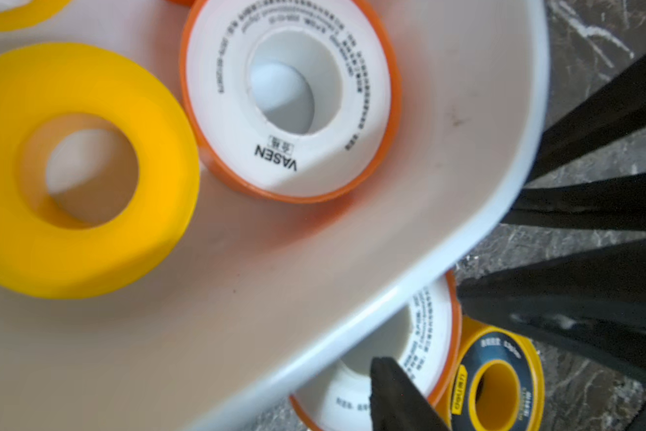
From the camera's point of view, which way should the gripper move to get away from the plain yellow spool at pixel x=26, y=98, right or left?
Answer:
Right
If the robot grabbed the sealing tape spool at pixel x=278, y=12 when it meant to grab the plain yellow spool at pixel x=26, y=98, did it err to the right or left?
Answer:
Right
